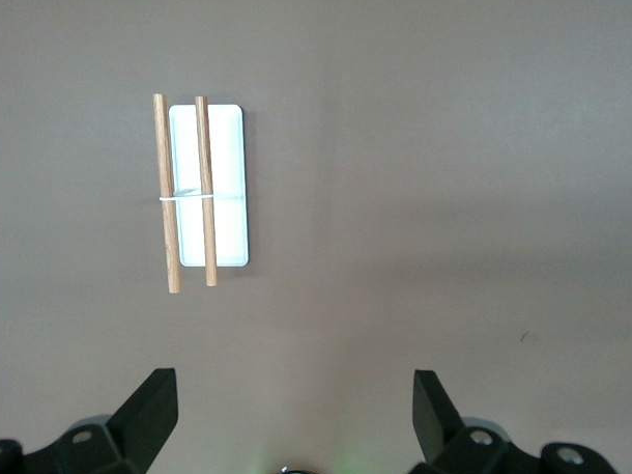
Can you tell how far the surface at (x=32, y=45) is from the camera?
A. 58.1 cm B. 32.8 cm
A. 58.1 cm
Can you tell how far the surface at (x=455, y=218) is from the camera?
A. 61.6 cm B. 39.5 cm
A. 61.6 cm
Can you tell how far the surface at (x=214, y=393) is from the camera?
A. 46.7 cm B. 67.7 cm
B. 67.7 cm
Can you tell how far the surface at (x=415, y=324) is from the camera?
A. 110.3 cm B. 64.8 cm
B. 64.8 cm
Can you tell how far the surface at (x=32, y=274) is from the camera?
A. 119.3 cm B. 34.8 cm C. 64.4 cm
C. 64.4 cm
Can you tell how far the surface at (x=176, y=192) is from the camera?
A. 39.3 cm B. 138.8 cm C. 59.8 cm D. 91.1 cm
C. 59.8 cm
